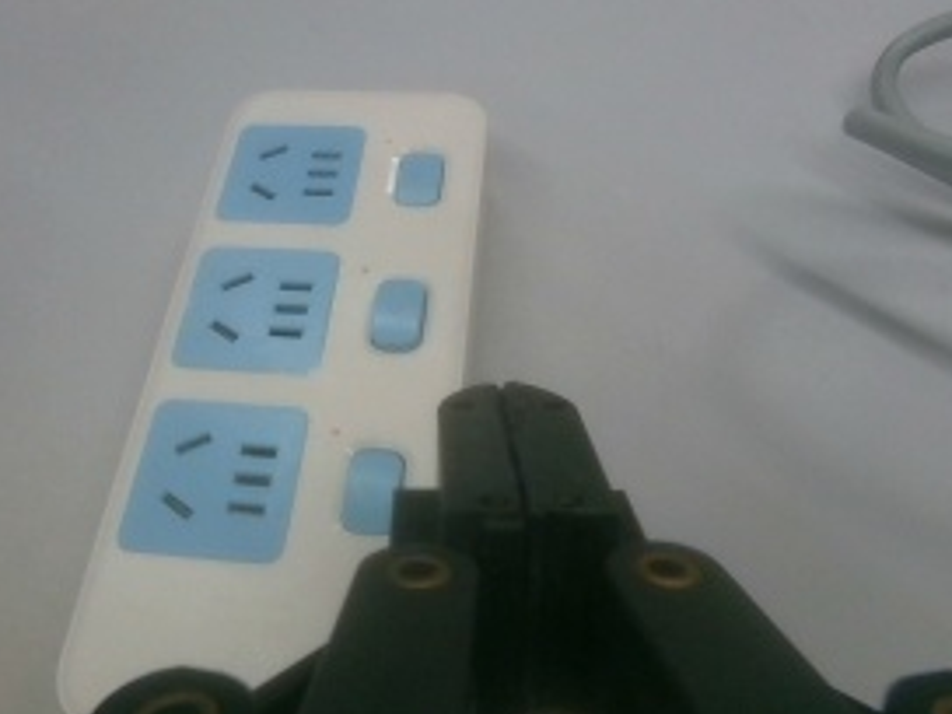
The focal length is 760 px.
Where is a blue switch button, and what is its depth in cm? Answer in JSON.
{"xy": [376, 474], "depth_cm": 15.6}
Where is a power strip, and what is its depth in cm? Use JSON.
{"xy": [306, 365], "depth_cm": 16.9}
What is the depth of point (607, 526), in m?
0.081
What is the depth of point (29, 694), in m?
0.168
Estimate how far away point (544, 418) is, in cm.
10.8
